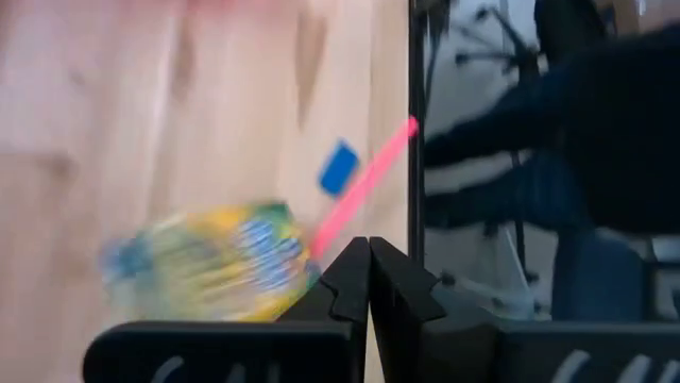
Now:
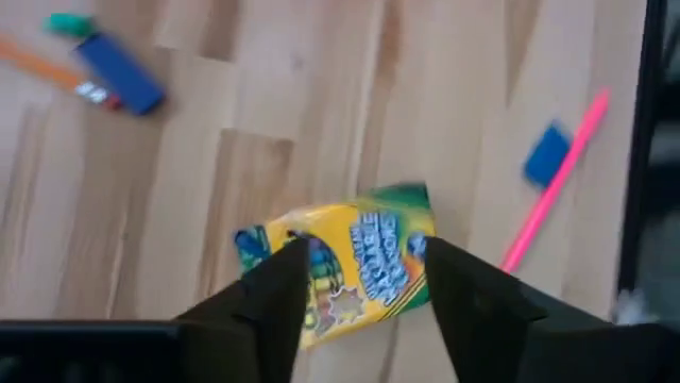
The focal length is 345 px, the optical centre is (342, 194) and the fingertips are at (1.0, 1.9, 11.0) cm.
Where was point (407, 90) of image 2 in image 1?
[201, 111]
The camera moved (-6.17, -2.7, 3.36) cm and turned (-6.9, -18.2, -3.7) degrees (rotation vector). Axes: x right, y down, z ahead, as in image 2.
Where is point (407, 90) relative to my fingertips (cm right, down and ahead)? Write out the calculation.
Match in image 1: (201, 111)
Lens distortion: small
With the camera's turn undone = (201, 111) rotated by (6.9, 18.2, 3.7) degrees = (322, 68)
Disparity in x = 322 - 407 = -85 px
Pixels from centre = 322 - 342 = -20 px
Depth = (focal length * move right - pixels from centre * move ahead) / disparity = (345 * (-6.17) - (-20) * 3.36) / (-85) = (-2128.65 - (-67.2)) / (-85) = -2061.45 / (-85) = 24.3 cm
Right of the camera = (x - centre x) * depth / focal length = (407 - 342) * 24.3 / 345 = 4.6 cm
Down from the camera = (y - centre y) * depth / focal length = (90 - 194) * 24.3 / 345 = -7.3 cm
Offset = (right, down, depth) - fingertips = (4.6, -7.3, 24.3) - (1.0, 1.9, 11.0) = (3.6, -9.2, 13.3) cm
Between the fingers? no
